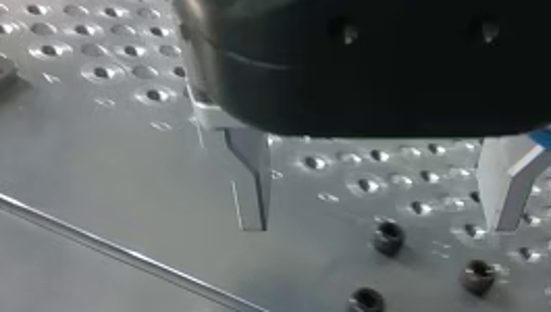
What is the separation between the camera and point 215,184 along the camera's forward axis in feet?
0.644

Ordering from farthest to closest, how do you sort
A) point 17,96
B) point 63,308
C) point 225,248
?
point 17,96, point 225,248, point 63,308

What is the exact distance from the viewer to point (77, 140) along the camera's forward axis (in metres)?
0.197

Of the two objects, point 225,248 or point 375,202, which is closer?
point 225,248

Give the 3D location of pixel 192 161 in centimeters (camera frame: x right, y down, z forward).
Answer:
(-2.6, 0.2, 20.3)

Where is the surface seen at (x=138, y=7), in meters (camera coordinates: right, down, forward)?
(-0.056, -0.061, 0.271)

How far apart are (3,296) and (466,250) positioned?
0.441ft

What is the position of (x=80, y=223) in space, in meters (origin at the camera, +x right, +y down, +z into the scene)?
(-0.051, 0.018, 0.172)

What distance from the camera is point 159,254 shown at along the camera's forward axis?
0.169 m

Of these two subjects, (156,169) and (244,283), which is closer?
(244,283)

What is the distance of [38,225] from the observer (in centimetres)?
16.7

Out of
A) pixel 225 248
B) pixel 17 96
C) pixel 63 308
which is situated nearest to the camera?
pixel 63 308

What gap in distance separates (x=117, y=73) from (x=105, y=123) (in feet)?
0.097

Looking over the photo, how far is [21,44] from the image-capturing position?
0.229 metres

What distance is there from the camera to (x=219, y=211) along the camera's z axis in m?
0.188

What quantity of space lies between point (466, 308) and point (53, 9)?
187 mm

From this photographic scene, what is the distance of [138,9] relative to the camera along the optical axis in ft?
0.885

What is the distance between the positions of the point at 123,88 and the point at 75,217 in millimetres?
64

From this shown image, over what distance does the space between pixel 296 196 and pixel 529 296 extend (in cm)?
8.0

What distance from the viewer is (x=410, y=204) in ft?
0.696

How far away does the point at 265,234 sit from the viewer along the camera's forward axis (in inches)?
7.29

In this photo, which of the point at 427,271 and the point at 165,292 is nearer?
the point at 165,292

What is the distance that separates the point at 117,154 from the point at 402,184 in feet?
0.314
